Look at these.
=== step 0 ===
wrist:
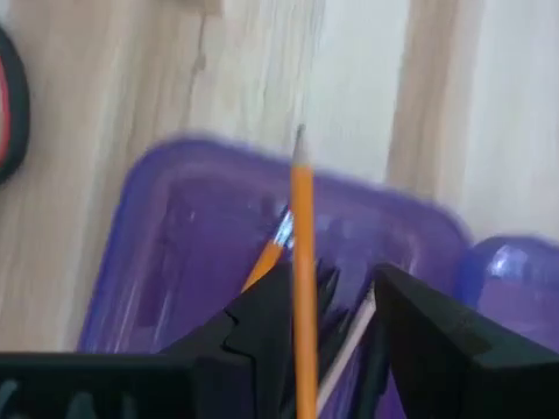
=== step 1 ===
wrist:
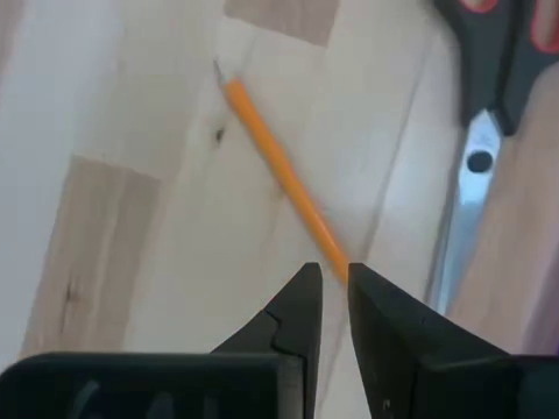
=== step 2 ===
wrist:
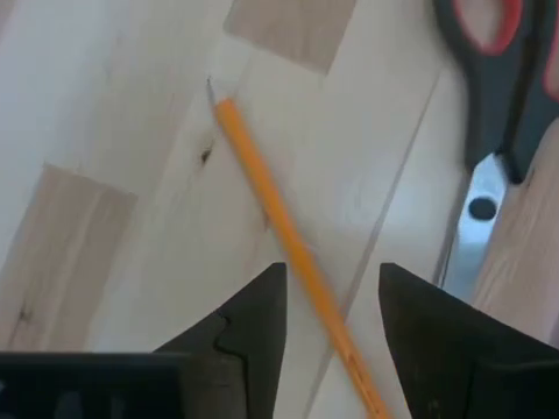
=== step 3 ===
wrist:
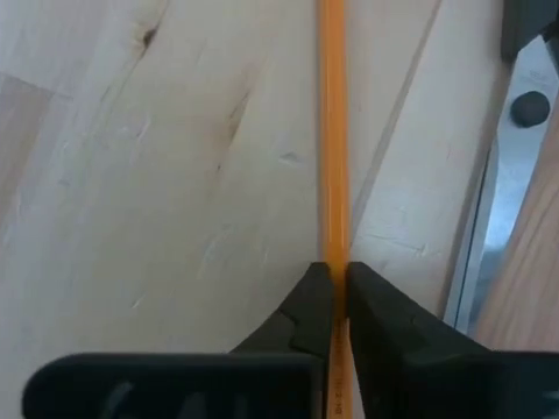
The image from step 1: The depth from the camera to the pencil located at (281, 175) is 16.1 centimeters.
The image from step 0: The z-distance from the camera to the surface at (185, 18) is 17.4 centimeters.
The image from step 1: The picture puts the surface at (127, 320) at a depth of 16.6 centimeters.
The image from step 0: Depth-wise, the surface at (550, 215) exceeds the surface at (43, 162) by 4.4 centimeters.
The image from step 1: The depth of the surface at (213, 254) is 16.6 centimeters.
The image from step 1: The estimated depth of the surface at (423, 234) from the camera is 16.9 centimeters.
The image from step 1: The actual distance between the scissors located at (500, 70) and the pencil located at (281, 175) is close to 10.5 centimeters.
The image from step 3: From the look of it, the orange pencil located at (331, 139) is 10.0 centimeters from the camera.
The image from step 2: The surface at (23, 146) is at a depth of 15.1 centimeters.
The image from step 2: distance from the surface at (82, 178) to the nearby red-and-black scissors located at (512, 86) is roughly 17.6 centimeters
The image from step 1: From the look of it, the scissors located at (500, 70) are 15.8 centimeters from the camera.
